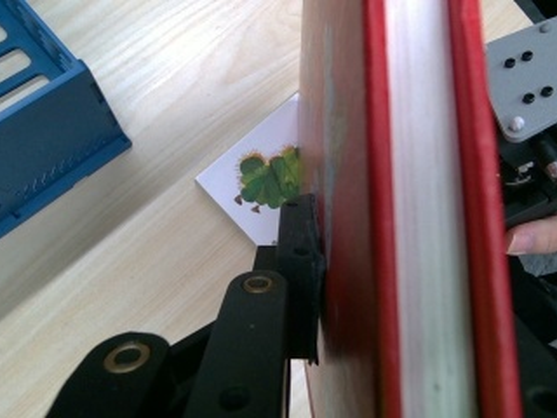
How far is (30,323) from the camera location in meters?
0.246

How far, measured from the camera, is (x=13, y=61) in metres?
0.269

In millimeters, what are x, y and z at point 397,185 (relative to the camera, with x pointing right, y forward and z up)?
(15, 45, 3)

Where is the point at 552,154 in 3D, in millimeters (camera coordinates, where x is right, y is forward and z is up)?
(115, 149, 23)

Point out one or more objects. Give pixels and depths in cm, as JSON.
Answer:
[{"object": "red picture book", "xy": [409, 209], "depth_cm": 4.5}]

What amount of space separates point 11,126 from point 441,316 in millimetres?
206

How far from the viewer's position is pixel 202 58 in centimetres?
29.8

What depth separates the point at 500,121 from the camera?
5.96 inches

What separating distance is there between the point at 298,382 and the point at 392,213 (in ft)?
0.845

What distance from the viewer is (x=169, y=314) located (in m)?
0.262

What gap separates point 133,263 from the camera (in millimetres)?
263

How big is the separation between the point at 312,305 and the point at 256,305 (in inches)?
0.71

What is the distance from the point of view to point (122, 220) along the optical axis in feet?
0.874

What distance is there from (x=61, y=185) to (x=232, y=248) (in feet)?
0.394

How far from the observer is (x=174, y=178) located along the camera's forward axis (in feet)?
0.912

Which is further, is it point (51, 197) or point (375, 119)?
point (51, 197)

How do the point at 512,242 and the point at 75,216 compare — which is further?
the point at 75,216

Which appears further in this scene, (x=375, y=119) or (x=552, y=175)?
(x=552, y=175)
